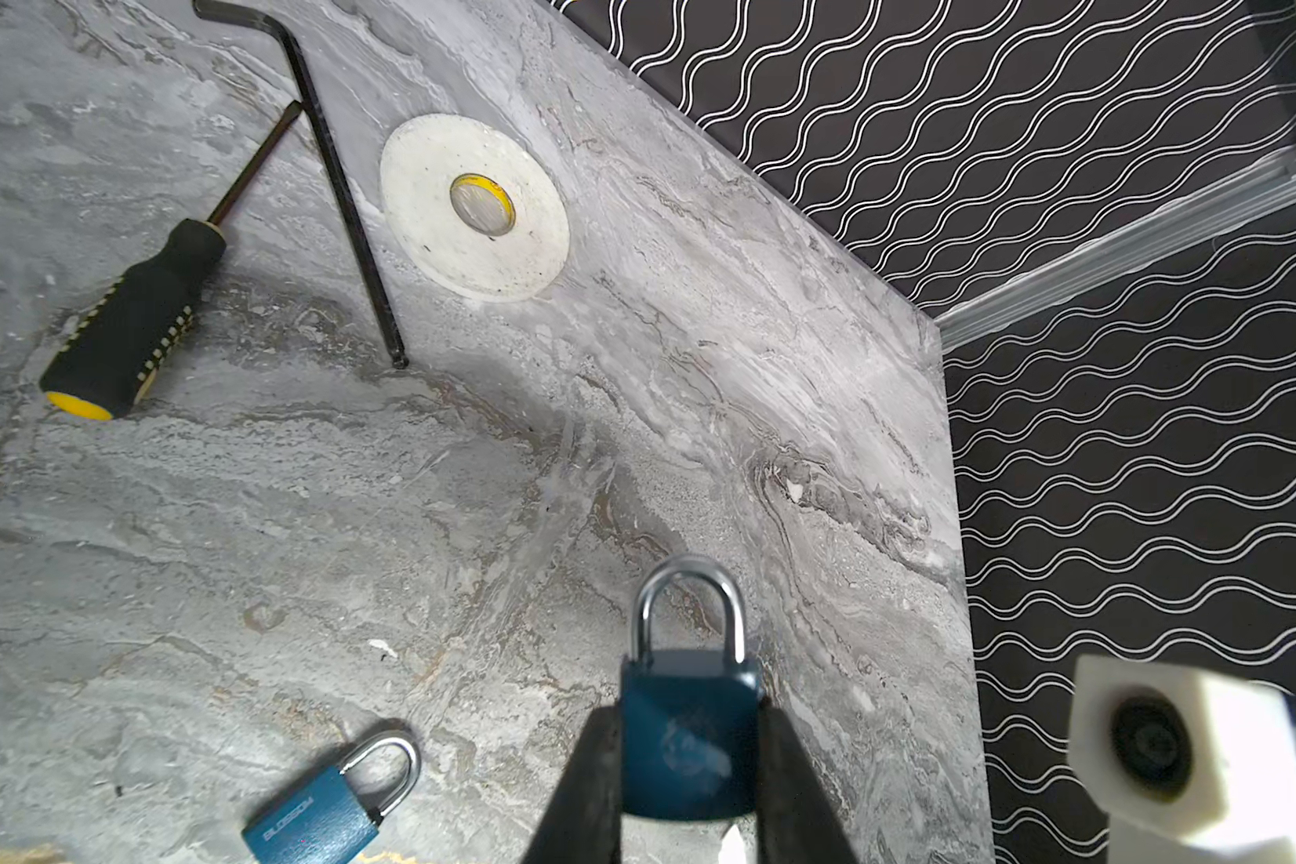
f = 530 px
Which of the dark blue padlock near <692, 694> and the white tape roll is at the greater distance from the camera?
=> white tape roll
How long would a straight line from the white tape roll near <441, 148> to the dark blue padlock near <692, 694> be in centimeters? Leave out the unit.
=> 36.3
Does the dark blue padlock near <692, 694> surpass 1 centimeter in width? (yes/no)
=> yes
